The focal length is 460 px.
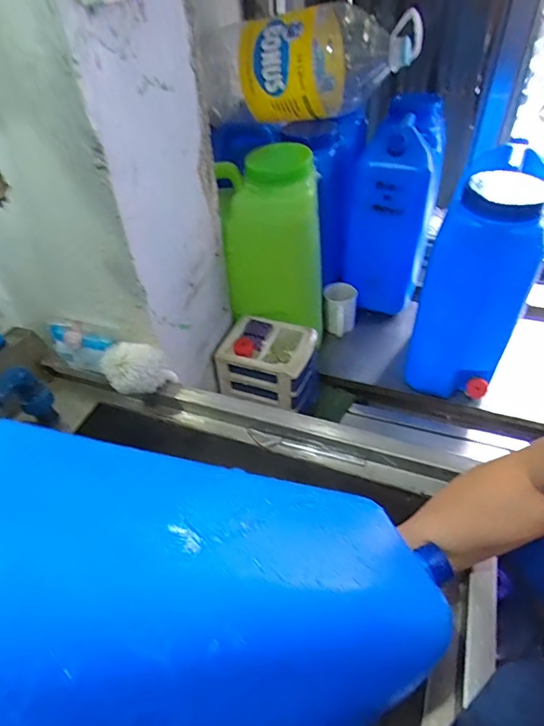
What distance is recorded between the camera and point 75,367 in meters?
0.704

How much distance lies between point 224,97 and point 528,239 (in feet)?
2.509

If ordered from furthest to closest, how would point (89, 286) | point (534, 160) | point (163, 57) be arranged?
point (534, 160) > point (89, 286) > point (163, 57)

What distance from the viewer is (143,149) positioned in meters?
0.560

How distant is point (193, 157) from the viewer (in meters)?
0.674

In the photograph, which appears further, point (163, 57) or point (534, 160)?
point (534, 160)

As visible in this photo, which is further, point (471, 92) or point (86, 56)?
point (471, 92)

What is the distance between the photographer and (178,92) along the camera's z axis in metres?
0.599

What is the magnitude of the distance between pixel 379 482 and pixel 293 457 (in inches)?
4.53

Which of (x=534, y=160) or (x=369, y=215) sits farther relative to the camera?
(x=369, y=215)

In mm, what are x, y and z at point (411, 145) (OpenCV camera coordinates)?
(281, -436, 925)

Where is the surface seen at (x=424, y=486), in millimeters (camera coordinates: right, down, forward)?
(189, 153, 571)

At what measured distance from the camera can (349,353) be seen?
1.117m

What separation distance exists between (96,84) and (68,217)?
0.541 ft

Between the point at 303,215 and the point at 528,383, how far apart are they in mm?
881

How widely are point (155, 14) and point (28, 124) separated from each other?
0.194 m

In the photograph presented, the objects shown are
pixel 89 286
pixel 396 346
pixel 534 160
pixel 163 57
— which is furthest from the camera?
pixel 396 346

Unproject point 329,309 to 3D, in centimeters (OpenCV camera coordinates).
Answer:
(13.4, -12.5, 107.1)

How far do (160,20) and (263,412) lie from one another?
0.497 metres

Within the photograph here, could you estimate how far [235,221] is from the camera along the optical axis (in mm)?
815

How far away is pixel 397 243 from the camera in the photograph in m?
1.029

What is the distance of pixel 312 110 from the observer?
3.086 feet

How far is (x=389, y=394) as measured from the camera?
1.002 meters
